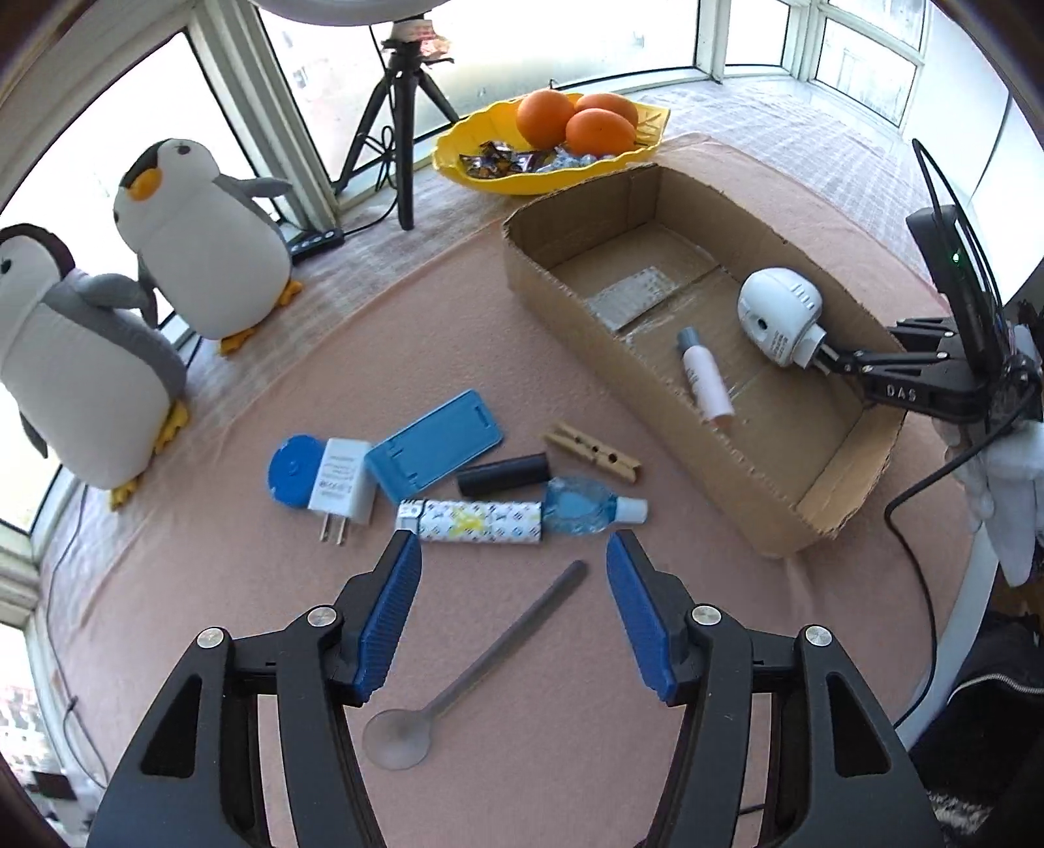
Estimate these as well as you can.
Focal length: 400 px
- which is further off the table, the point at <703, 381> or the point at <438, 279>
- The point at <703, 381>
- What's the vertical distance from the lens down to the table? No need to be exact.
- Approx. 22 cm
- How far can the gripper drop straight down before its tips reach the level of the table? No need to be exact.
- Approx. 9 cm
